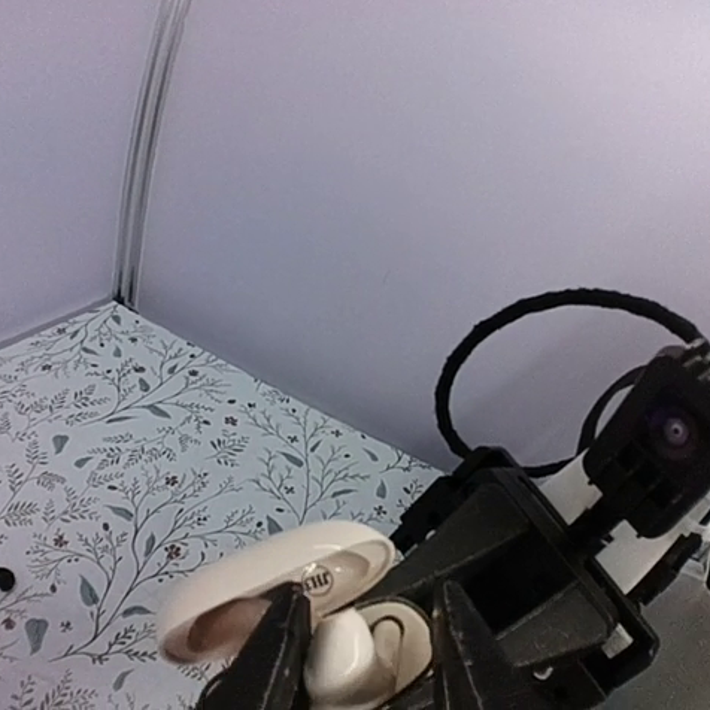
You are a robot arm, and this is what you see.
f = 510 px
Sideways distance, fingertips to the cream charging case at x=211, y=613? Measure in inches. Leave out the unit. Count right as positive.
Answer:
-1.2
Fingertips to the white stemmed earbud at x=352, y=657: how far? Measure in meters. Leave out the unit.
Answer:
0.012
